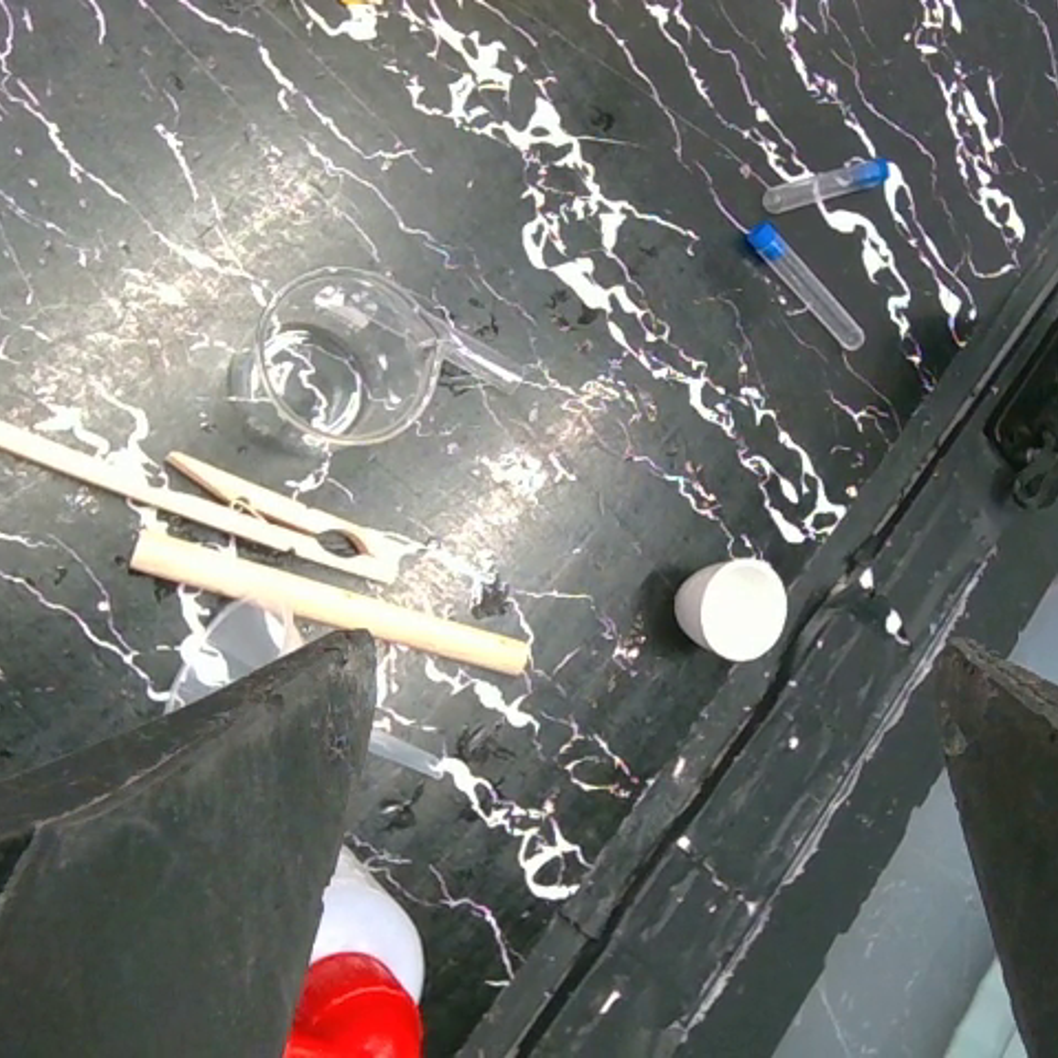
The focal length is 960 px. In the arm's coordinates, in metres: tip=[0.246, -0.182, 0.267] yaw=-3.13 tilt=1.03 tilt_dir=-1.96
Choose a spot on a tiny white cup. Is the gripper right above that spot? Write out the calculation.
Tiny white cup: at (732, 596)
Going straight down, the gripper lands at: (305, 606)
Error right in the picture ≈ 0.173 m
Error up in the picture ≈ 0.002 m
Picture right, in the arm's axes = (cos(yaw), sin(yaw)) = (cos(-3.13), sin(-3.13)) = (-1.000, -0.012)
Picture up, in the arm's axes = (-sin(yaw), cos(yaw)) = (0.012, -1.000)
Move = error right * picture right + error up * picture up = 0.173 * (-1.000, -0.012) + 0.002 * (0.012, -1.000) = (-0.173, -0.004) m
Target = tip + move = (0.246, -0.182) + (-0.173, -0.004) = (0.073, -0.186) m
Length of the move = sqrt((-0.173)^2 + (-0.004)^2) = 0.173 m
Lined up (within 0.02 m)? 0.173 >= 0.02, so no
